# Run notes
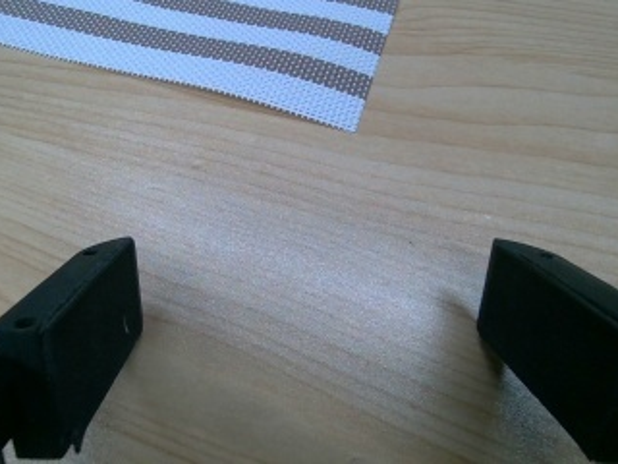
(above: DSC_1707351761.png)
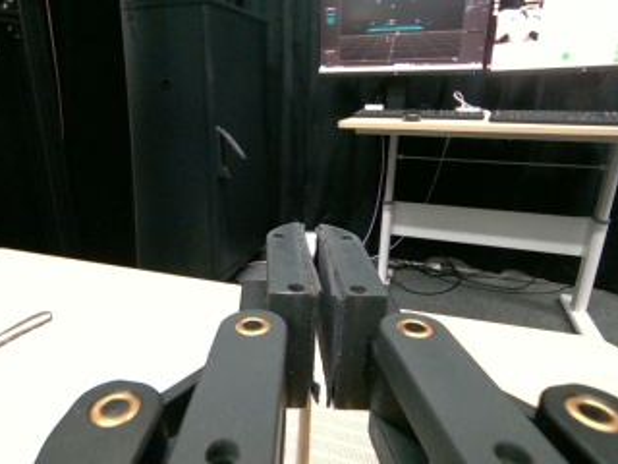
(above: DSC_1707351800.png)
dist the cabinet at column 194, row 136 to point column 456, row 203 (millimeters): 1124
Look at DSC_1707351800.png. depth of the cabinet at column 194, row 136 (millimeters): 1469
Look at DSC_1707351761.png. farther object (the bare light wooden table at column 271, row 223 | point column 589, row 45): point column 589, row 45
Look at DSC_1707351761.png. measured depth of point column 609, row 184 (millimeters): 130
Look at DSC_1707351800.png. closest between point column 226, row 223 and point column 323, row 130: point column 226, row 223
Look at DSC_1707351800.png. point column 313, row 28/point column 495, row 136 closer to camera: point column 495, row 136
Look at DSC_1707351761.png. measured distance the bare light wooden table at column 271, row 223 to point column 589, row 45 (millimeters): 138
